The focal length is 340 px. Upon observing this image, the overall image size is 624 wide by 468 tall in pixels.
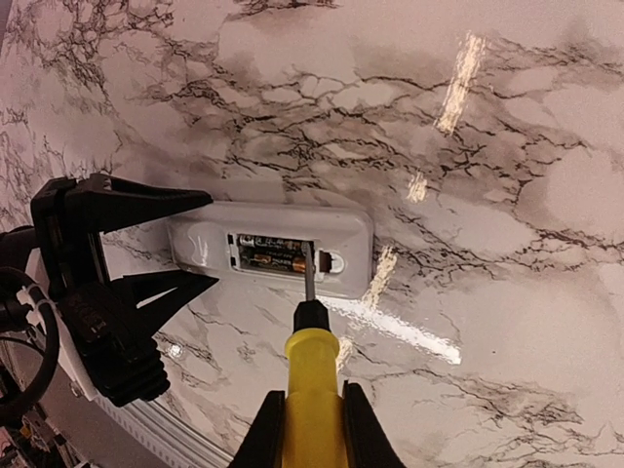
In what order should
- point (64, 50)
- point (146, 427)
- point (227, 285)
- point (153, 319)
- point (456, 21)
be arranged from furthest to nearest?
point (146, 427) → point (64, 50) → point (227, 285) → point (153, 319) → point (456, 21)

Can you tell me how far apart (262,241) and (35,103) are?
1.162 ft

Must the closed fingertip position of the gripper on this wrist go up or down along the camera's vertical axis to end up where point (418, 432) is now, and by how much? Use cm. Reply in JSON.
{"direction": "down", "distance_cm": 8.9}

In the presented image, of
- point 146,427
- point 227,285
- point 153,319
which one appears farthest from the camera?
point 146,427

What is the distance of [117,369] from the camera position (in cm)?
9.5

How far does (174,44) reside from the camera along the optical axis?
0.20 meters

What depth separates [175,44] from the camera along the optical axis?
0.657 ft

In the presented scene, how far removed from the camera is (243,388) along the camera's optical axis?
24.8 centimetres

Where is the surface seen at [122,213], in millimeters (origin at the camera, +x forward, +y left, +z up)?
(154, 93, 9)

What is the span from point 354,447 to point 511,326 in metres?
0.14

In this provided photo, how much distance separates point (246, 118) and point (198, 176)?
53 mm

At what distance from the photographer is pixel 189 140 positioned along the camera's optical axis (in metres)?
0.21

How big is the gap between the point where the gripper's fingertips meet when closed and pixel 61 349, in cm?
8.9

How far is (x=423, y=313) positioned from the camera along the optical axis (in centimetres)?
17.9

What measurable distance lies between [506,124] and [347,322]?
0.14m

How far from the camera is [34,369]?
50.2 cm

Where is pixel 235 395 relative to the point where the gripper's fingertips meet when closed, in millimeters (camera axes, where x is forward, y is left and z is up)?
(161, 60, -86)

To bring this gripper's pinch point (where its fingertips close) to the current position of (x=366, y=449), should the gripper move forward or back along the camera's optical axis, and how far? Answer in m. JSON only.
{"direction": "back", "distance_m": 0.033}

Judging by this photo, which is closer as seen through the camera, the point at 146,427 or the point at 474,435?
the point at 474,435

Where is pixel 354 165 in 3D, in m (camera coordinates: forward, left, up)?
(0.175, -0.027, 0.035)

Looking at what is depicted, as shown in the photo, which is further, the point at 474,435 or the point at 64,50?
the point at 64,50

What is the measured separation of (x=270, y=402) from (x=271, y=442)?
0.055 ft

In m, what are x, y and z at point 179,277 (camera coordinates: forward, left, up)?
(0.211, 0.082, -0.030)

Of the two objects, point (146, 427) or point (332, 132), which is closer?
point (332, 132)

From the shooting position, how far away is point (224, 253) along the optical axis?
7.55 inches

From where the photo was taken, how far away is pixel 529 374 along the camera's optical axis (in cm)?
16.0

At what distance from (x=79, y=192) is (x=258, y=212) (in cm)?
9.6
